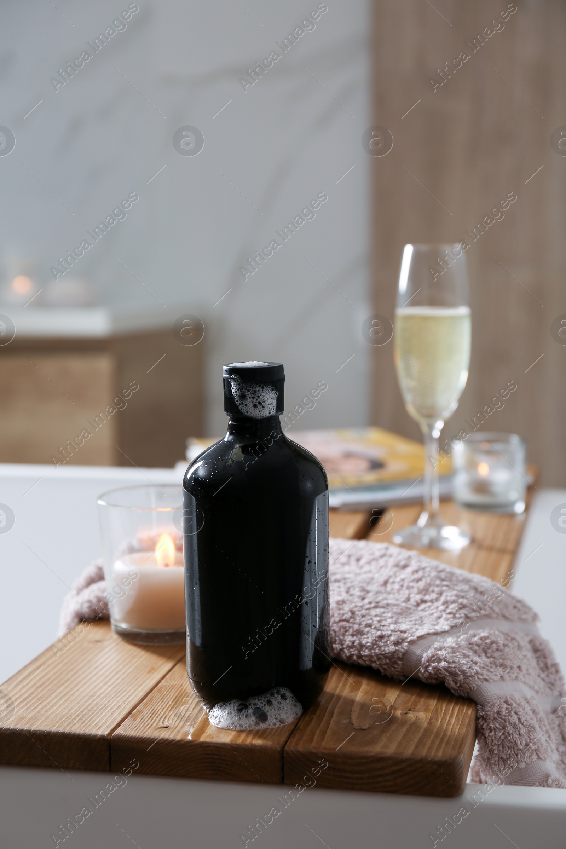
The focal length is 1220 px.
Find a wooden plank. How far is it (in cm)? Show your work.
Pixel: (194, 739)
Endpoints: (124, 722), (282, 760)
Size in the image = √((282 - 124)² + (760 - 722)²) = 163 px
True size ≈ 7.6 cm
Distance = focal length × true size / size in the image = 1220 × 7.6 / 163 = 56.9 cm
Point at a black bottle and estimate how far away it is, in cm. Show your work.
Pixel: (254, 553)
Endpoints: (254, 362), (257, 693)
Size in the image = √((257 - 254)² + (693 - 362)²) = 331 px
True size ≈ 16.0 cm
Distance = focal length × true size / size in the image = 1220 × 16.0 / 331 = 59.0 cm
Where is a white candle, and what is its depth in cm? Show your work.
Pixel: (151, 589)
Endpoints: (146, 630), (163, 534)
Size in the image = √((163 - 146)² + (630 - 534)²) = 97 px
True size ≈ 5.4 cm
Distance = focal length × true size / size in the image = 1220 × 5.4 / 97 = 67.9 cm
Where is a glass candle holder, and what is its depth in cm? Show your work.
Pixel: (143, 562)
Endpoints: (137, 487), (152, 642)
Size in the image = √((152 - 137)² + (642 - 487)²) = 156 px
True size ≈ 8.7 cm
Distance = focal length × true size / size in the image = 1220 × 8.7 / 156 = 68.0 cm
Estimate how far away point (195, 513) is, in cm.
58.9
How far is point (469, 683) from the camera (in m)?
0.61
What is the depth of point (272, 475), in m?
0.58
